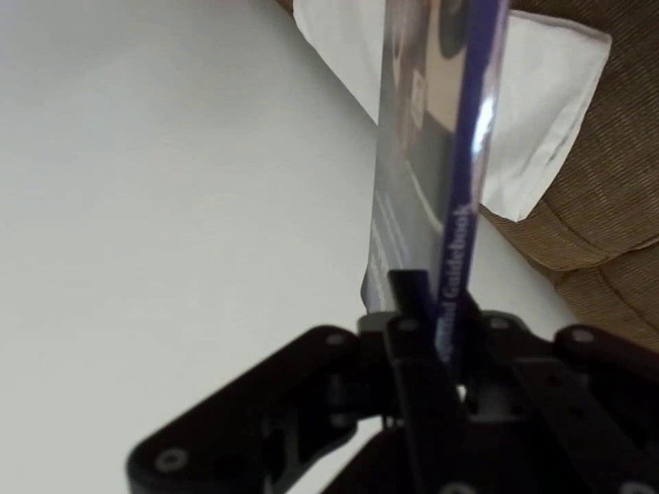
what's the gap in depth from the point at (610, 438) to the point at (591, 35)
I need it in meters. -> Approx. 0.305 m
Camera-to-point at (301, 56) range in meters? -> Approx. 0.556 m
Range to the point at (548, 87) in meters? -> Approx. 0.406 m
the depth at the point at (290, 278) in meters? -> Approx. 0.561 m
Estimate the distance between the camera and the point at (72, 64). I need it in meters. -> Approx. 0.490 m
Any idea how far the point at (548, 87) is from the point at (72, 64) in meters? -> Approx. 0.437 m
